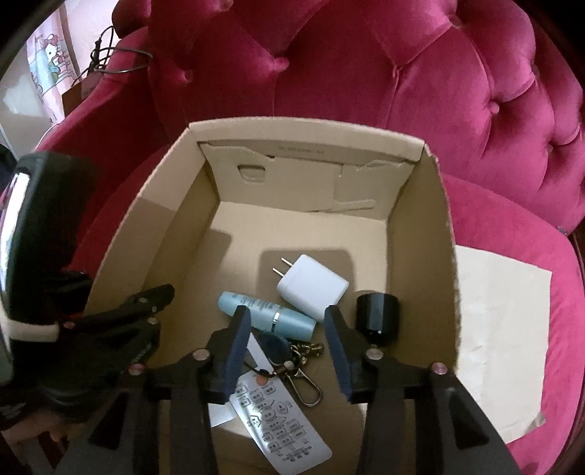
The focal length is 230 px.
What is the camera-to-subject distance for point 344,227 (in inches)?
9.67

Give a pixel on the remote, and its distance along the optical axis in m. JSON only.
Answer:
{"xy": [282, 412], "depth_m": 0.144}

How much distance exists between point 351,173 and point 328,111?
0.185 metres

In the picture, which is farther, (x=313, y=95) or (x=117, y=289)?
(x=313, y=95)

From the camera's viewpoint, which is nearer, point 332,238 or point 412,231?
point 412,231

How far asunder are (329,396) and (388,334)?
0.075m

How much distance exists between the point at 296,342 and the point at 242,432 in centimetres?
10.2

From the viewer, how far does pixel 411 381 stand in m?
0.061

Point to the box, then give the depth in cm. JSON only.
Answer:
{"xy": [444, 255], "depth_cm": 10.9}

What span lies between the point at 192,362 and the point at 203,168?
20.0 centimetres

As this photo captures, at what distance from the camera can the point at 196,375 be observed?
64mm

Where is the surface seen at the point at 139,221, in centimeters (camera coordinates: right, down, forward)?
(-11.3, -2.3, 14.2)

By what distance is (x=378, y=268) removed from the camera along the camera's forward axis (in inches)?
8.63

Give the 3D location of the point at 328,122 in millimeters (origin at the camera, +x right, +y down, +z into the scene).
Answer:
(33, -104, 158)

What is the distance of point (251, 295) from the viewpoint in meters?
0.215

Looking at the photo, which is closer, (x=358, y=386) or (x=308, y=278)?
(x=358, y=386)

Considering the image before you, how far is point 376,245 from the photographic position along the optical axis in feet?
0.761

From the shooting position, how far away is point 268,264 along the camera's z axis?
230 mm

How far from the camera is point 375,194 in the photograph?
0.701ft
